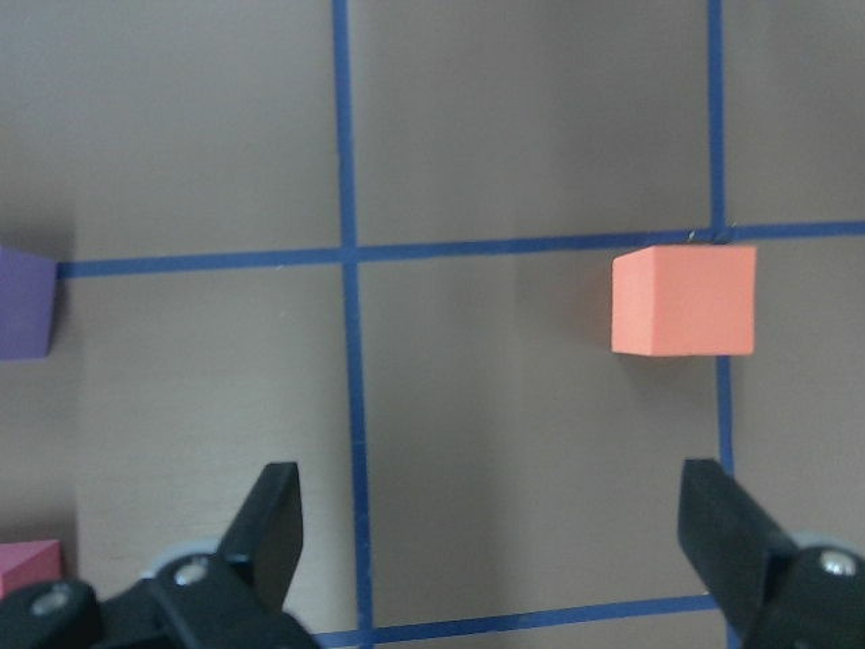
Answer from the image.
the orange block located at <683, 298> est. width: 8 cm.
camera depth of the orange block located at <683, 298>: 35 cm.
